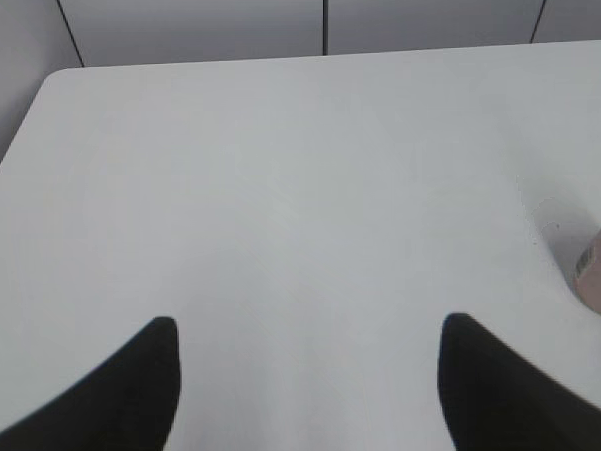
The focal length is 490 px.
What distance separates the surface at <109, 157> from the surface at <351, 392>? Measure in centimeters. Round it. Say it as you would aloud.
Thirty-one centimetres
What is the direct line distance between the surface at <475, 31> and the surface at <529, 157>? Measure in centimeters. Round it. Say it as you would aloud.
Thirty-one centimetres
Work out which of the surface at <76, 362> and the surface at <491, 367> is closer to the camera.
The surface at <491, 367>
Estimate the camera's range to the surface at <351, 392>. Measure in centimeters. Round it. Say it as you would aloud.
Thirty centimetres
Next, the distance between the surface at <288, 274> and the surface at <491, 367>. Measure in centimeters. Round it. Say it as you would aloud.
Twenty-seven centimetres
How far back from the lens is the surface at <109, 157>? Measure in centimeters. Round it. Say it as you would aloud.
Forty-six centimetres
Check the photo: how much farther is the surface at <475, 31> than the surface at <529, 157>? Measure in centimeters. Round it. Say it as you would aloud.
Twenty-three centimetres
